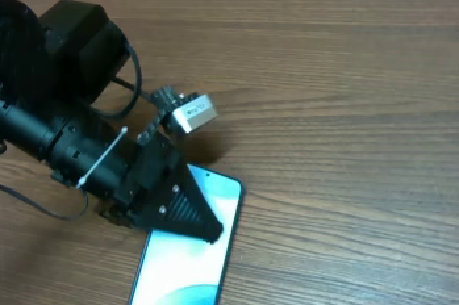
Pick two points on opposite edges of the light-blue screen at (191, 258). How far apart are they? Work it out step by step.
Actual span ~ 7.0 cm
Edge pixels: (147, 248), (223, 266)
Span in the image = sqrt((223 - 147)**2 + (266 - 248)**2) = 78 px
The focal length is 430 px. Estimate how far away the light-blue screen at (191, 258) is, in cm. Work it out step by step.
Depth = focal length * actual span / span in the image = 430 * 7.0 / 78 = 38.6 cm
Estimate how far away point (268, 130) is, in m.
0.449
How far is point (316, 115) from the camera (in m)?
0.447
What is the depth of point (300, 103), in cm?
45.6
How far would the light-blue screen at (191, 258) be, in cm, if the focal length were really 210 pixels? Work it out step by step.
Depth = focal length * actual span / span in the image = 210 * 7.0 / 78 = 18.8 cm
